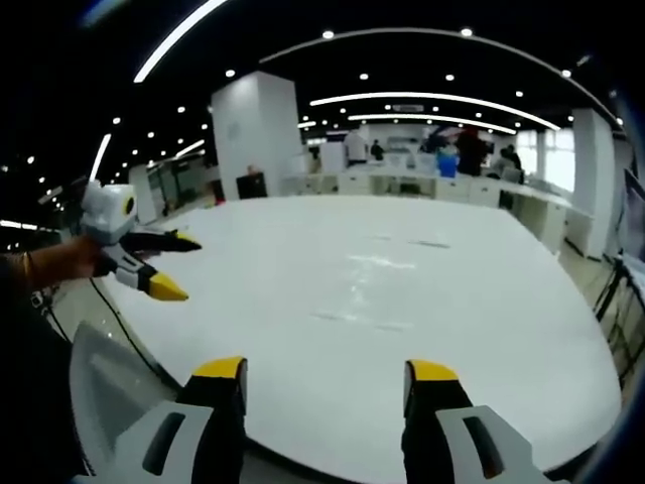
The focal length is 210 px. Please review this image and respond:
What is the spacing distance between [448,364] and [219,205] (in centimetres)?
166.3

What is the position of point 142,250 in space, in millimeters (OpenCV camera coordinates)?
(-252, -8, 219)

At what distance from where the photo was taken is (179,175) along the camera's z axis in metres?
3.562

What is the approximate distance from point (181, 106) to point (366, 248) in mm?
4011

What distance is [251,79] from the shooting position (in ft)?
5.965

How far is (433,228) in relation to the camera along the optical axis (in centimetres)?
67.8

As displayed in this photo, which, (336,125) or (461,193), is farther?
(336,125)

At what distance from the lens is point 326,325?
0.341 m

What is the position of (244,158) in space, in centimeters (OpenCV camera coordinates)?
(-99.7, -123.6, 237.8)

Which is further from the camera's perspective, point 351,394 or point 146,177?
point 146,177

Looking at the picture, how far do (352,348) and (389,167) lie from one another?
2.319m

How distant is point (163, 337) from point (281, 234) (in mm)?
516

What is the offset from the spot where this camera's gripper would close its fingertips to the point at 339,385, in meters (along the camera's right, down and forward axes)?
(0.009, 0.110, 0.110)

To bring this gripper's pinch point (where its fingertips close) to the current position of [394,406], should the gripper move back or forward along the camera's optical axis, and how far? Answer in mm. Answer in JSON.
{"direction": "forward", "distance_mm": 70}

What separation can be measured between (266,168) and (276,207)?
1.571 m

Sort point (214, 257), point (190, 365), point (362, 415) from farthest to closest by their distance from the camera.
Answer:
point (214, 257) > point (190, 365) > point (362, 415)

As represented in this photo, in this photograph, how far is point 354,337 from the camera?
1.020 ft

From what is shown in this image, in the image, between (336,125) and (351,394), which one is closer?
(351,394)

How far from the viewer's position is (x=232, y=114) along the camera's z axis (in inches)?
82.89

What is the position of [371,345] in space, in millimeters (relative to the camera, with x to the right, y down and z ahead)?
(72, 132, 292)

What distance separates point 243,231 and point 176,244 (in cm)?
55.6

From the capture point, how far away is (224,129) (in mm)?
2229

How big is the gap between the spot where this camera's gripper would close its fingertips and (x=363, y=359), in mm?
175

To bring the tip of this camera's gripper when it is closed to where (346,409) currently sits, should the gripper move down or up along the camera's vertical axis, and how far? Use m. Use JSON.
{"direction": "down", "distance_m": 0.127}

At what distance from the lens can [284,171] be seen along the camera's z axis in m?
2.657

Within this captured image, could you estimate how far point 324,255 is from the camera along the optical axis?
22.16 inches

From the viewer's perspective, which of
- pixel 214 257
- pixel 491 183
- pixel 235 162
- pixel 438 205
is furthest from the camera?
pixel 235 162
